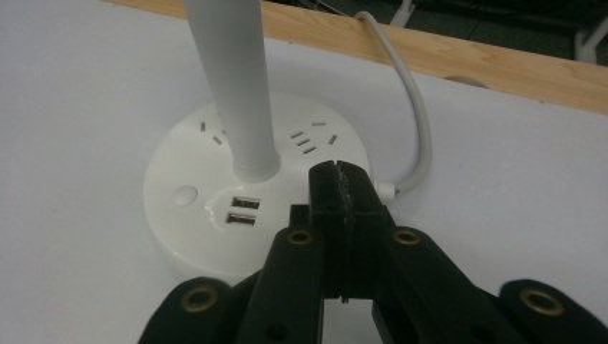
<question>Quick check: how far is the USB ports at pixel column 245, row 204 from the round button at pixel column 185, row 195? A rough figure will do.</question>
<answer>Approx. 0.03 m</answer>
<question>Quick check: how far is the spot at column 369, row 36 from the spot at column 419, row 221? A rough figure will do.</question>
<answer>Approx. 0.22 m</answer>
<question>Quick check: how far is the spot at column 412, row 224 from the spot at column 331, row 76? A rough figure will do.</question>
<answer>Approx. 0.13 m</answer>
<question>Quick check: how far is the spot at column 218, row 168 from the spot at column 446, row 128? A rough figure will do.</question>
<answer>Approx. 0.15 m</answer>
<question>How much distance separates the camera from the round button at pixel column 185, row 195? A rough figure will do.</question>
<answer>Approx. 0.15 m</answer>
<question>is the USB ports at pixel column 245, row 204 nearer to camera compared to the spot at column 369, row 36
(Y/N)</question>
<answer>Y</answer>
